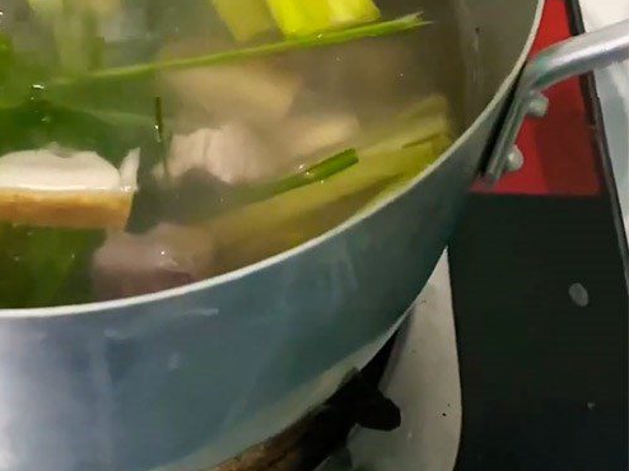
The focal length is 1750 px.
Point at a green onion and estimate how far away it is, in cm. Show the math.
Pixel: (259, 49)
Endpoints: (65, 82), (424, 21)
Size in pixels = sqrt((424 - 65)^2 + (82 - 21)^2) = 364 px
Physical size: about 10.4 cm
Distance = focal length * physical size / size in pixels = 1750 * 10.4 / 364 = 50.0 cm
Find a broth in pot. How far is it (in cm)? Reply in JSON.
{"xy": [45, 57], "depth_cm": 49.7}
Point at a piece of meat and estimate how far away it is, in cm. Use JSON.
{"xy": [59, 189], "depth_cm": 44.9}
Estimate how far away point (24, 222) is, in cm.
45.4
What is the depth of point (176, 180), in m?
0.471
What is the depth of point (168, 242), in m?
0.451
